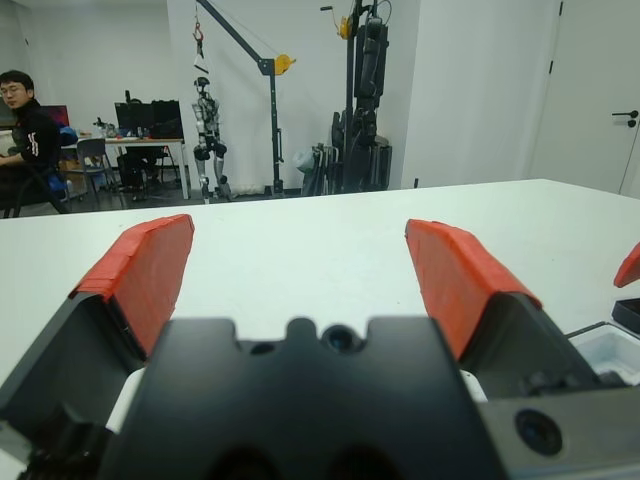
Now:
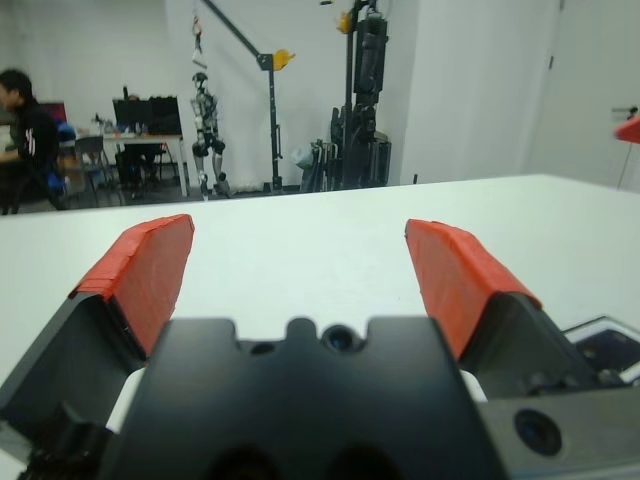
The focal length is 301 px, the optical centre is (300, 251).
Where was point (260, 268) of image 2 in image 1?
[260, 269]
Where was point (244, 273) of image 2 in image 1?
[244, 274]
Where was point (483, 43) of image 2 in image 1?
[483, 49]
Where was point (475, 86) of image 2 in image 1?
[475, 91]
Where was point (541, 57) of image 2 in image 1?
[541, 63]
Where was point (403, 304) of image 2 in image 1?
[403, 305]
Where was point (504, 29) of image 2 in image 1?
[504, 35]
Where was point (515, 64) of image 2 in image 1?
[515, 69]
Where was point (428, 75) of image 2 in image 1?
[428, 80]
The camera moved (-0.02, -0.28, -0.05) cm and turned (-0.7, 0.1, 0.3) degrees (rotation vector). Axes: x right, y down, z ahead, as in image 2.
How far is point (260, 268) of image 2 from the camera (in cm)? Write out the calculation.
Same point in image 1: (260, 269)
Lens distortion: small
Without the rotation = (260, 269) rotated by (0.7, -0.1, -0.3) degrees = (260, 266)
Shift in y = 266 − 268 = -2 px, too small to triangulate
Depth by eye ≈ 31.0 cm
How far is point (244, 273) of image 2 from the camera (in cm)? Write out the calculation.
Same point in image 1: (244, 274)
Lens distortion: small
Without the rotation = (244, 274) rotated by (0.7, -0.1, -0.3) degrees = (244, 271)
Shift in y = 271 − 273 = -2 px, too small to triangulate
Depth by eye ≈ 29.9 cm
